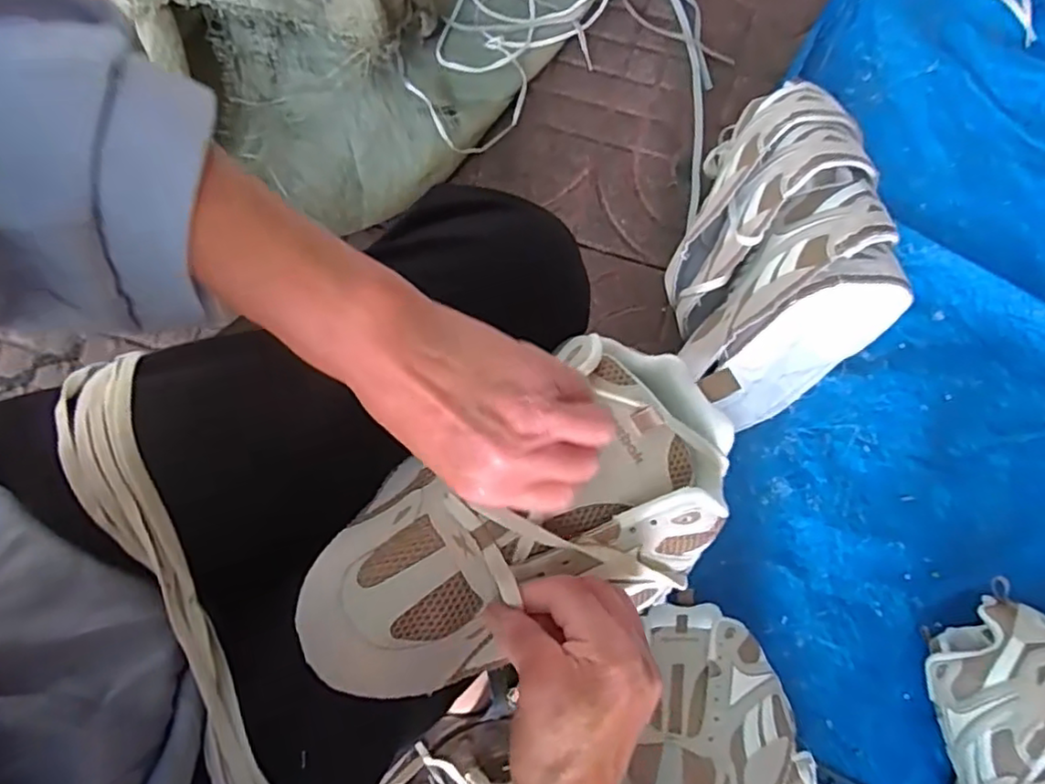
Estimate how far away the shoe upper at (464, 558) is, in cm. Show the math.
Edge pixels: (326, 685), (711, 403)
Physical size ≈ 24.7 cm
Size in the image = √((711 − 326)² + (685 − 403)²) = 477 px
Focal length ≈ 640 px
Depth = focal length × physical size ÷ size in the image = 640 × 24.7 ÷ 477 = 33.1 cm
